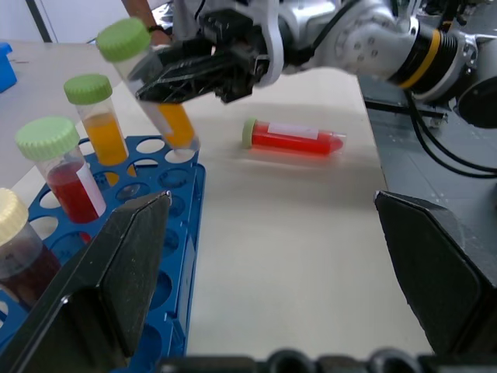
**Question:** If you swept your gaze across the photo from one side edge to the other, which edge, right or left, should you start from to reach the green cap located at (x=47, y=137) as early as possible?
**Answer:** Left.

**Question:** If the green cap located at (x=47, y=137) were moved slightly rightward in the frame, would it get farther from the red tube located at (x=303, y=139) in the image?
**Answer:** No.

